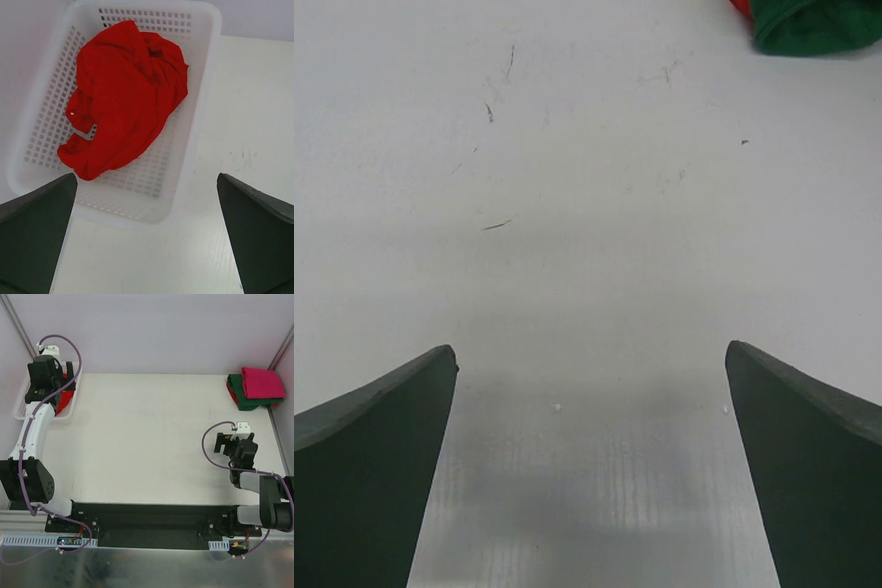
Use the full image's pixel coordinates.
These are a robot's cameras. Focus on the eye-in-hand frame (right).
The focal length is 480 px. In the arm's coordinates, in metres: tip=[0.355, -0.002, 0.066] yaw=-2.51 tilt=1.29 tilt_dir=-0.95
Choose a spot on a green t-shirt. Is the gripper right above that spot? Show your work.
Green t-shirt: at (825, 25)
Going straight down, the gripper lands at: (586, 394)
Error right in the image ≈ 0.130 m
Error up in the image ≈ 0.200 m
Image right, in the arm's axes = (cos(yaw), sin(yaw)) = (cos(-2.51), sin(-2.51)) = (-0.807, -0.590)
Image up, in the arm's axes = (-sin(yaw), cos(yaw)) = (0.590, -0.807)
Move = error right * image right + error up * image up = 0.130 * (-0.807, -0.590) + 0.200 * (0.590, -0.807) = (0.013, -0.238) m
Target = tip + move = (0.355, -0.002) + (0.013, -0.238) = (0.368, -0.240) m
Length of the move = sqrt(0.013^2 + (-0.238)^2) = 0.238 m
Lined up (within 0.02 m)? 0.238 >= 0.02, so no
